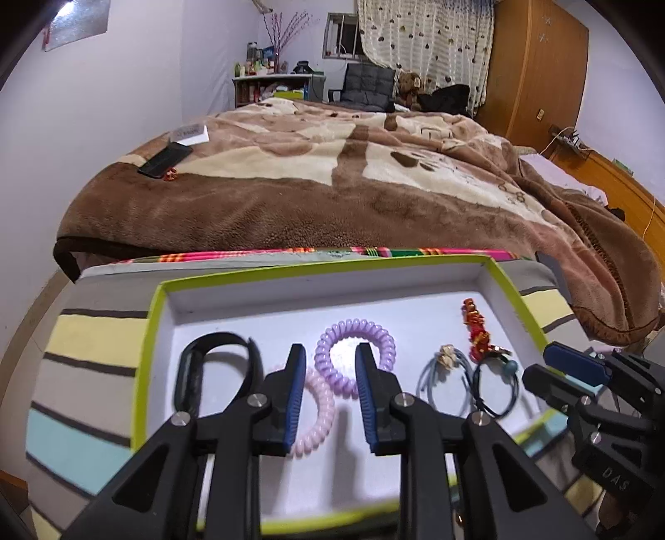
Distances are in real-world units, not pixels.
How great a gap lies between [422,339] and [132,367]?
0.213m

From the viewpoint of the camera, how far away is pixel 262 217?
0.365m

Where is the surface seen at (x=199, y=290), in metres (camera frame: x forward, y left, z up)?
(0.162, 0.090, -0.003)

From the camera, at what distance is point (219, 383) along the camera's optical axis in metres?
0.141

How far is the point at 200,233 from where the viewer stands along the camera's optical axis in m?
0.360

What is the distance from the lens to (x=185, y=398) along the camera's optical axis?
11.5cm

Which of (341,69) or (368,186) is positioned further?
(341,69)

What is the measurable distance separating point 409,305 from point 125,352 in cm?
22.7

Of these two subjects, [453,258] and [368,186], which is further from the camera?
[368,186]

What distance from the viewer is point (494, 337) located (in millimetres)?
182

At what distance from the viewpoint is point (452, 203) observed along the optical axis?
500mm

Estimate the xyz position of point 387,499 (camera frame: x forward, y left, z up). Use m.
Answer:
(0.101, -0.032, -0.118)

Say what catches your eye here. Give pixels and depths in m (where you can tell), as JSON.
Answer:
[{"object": "black band", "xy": [195, 374]}, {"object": "pink coil tie", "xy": [318, 420]}, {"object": "purple coil tie", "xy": [354, 351]}, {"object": "white box", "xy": [191, 134], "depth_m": 0.567}, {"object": "brown blanket", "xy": [353, 187], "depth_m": 0.470}]

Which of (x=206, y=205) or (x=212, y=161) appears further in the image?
(x=212, y=161)

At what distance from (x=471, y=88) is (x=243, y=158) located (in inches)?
88.34

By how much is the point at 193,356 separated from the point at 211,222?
0.287m

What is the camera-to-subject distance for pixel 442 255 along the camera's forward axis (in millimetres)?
194

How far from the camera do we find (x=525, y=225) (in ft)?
1.533
